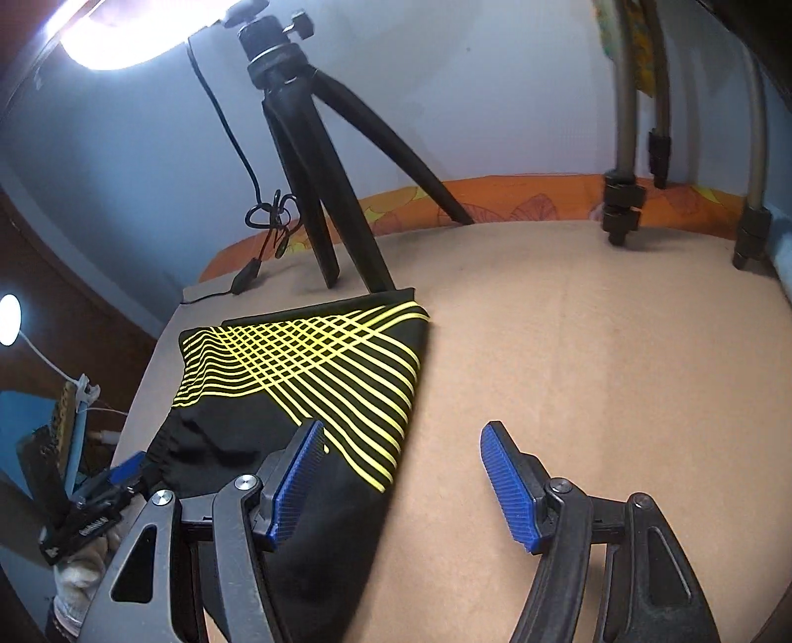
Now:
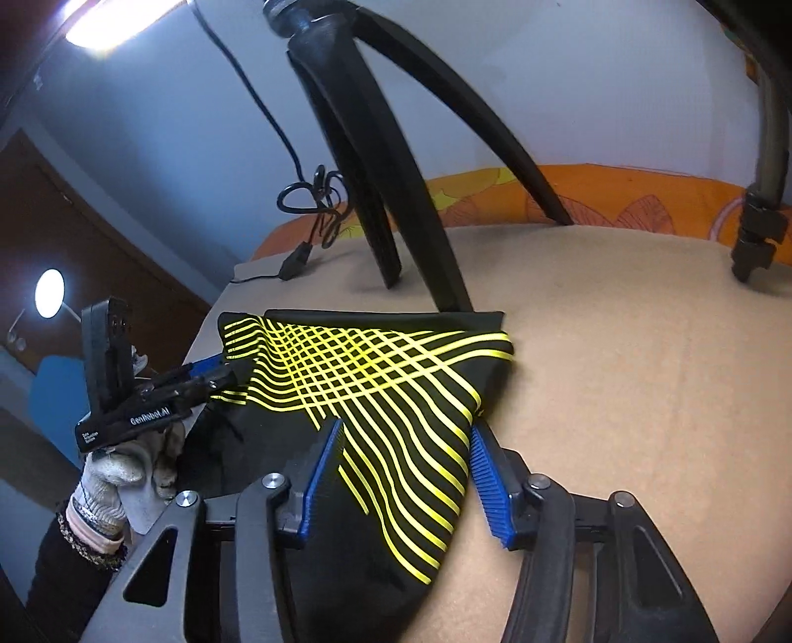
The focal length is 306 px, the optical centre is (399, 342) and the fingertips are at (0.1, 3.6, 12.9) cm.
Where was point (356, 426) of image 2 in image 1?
[313, 387]
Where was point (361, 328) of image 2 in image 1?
[306, 317]
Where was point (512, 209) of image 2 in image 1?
[426, 218]
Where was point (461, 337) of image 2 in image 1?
[387, 308]
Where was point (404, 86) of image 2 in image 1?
[341, 129]
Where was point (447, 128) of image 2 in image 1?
[374, 156]
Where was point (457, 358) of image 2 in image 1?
[387, 324]
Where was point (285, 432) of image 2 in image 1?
[247, 411]
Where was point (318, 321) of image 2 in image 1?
[268, 319]
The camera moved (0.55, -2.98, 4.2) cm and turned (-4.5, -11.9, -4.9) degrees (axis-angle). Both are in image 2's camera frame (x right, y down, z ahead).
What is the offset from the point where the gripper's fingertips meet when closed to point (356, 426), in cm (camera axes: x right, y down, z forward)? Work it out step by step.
In image 1: (313, 387)
Lens distortion: small
Without the rotation = (313, 387) rotated by (4.5, 11.9, 4.9) degrees = (377, 357)
Disparity in y = 357 - 426 = -69 px
Pixels from centre = 357 - 342 = 15 px
Depth = (focal length × move down - pixels from centre × move ahead) / disparity = (306 × (-2.98) - 15 × 4.2) / (-69) = (-911.88 - 63) / (-69) = -974.88 / (-69) = 14.1 cm
Right of the camera = (x - centre x) × depth / focal length = (356 - 399) × 14.1 / 306 = -2.0 cm
Down from the camera = (y - centre y) × depth / focal length = (426 - 342) × 14.1 / 306 = 3.9 cm
Offset = (right, down, depth) - fingertips = (-2.0, 3.9, 14.1) - (0.1, 3.6, 12.9) = (-2.1, 0.3, 1.2) cm
Between the fingers? maybe
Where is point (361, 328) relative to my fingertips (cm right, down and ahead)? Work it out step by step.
In image 1: (306, 317)
Lens distortion: small
Without the rotation = (306, 317) rotated by (4.5, 11.9, 4.9) degrees = (375, 289)
Disparity in y = 289 - 328 = -39 px
Pixels from centre = 289 - 342 = -53 px
Depth = (focal length × move down - pixels from centre × move ahead) / disparity = (306 × (-2.98) - (-53) × 4.2) / (-39) = (-911.88 - (-222.6)) / (-39) = -689.28 / (-39) = 17.7 cm
Right of the camera = (x - centre x) × depth / focal length = (361 - 399) × 17.7 / 306 = -2.2 cm
Down from the camera = (y - centre y) × depth / focal length = (328 - 342) × 17.7 / 306 = -0.8 cm
Offset = (right, down, depth) - fingertips = (-2.2, -0.8, 17.7) - (0.1, 3.6, 12.9) = (-2.3, -4.4, 4.8) cm
Between the fingers? no
